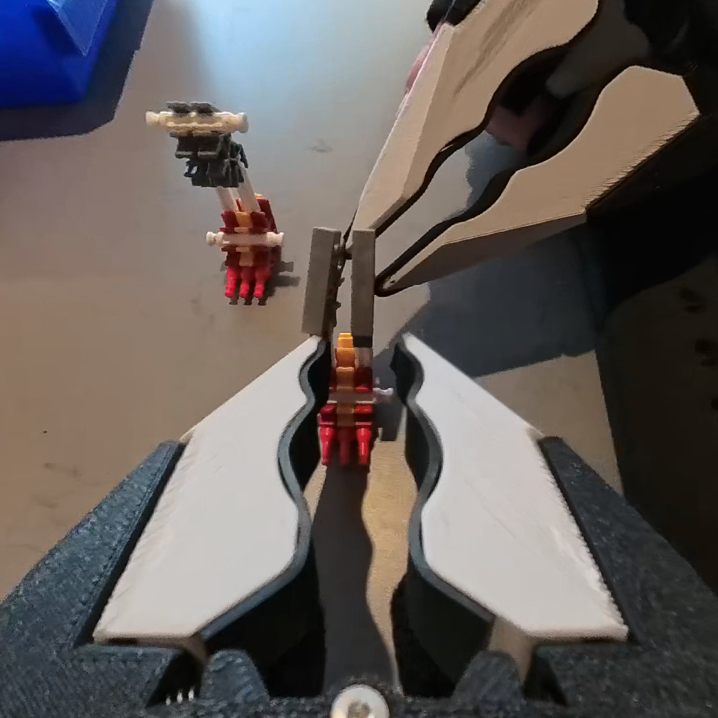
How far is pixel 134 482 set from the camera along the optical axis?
85mm

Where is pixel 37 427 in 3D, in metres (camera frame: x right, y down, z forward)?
(-0.127, 0.028, 0.199)

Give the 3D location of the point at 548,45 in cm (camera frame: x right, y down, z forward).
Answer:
(5.1, -8.3, 14.0)

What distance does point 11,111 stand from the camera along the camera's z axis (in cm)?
30.4

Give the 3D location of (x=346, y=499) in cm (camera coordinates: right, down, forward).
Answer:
(-0.4, 5.0, 17.4)

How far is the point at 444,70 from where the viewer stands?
0.140 metres

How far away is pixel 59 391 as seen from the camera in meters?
0.207

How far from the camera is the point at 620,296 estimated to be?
0.609ft

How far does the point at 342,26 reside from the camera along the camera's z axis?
31.9cm

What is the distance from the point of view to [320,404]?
131mm

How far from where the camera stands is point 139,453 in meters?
0.190

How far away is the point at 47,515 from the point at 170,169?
0.579 ft

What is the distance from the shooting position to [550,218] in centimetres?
15.0
